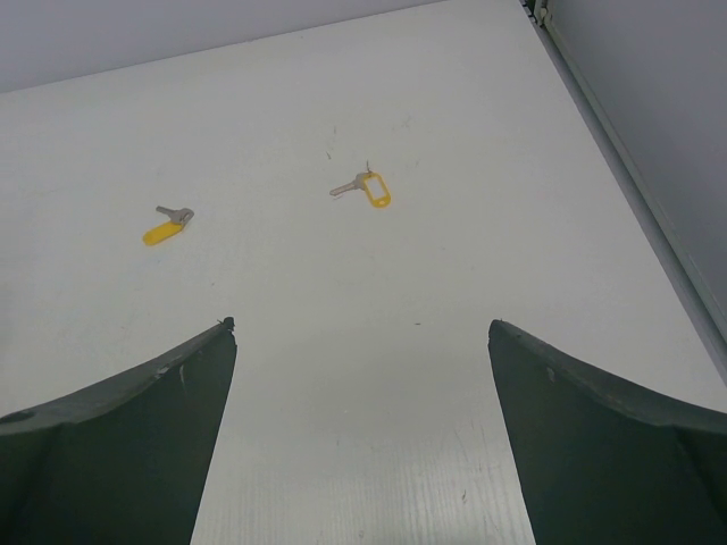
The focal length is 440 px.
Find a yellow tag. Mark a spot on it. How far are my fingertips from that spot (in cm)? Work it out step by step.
Where the fingertips would meet: pixel (360, 330), depth ≈ 14.9 cm
Yellow tag: pixel (167, 229), depth ≈ 49.6 cm
Forward = object depth - fingertip depth = 49.6 - 14.9 = 34.7 cm
Right of the fingertips ≈ -22.0 cm
Down from the fingertips ≈ -7.2 cm
Straight-line distance = √(forward² + right² + down²) = √(34.7² + (-22.0)² + (-7.2)²) = 41.7 cm
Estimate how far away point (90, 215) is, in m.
0.530
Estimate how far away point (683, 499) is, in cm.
6.0
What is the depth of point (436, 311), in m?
0.397
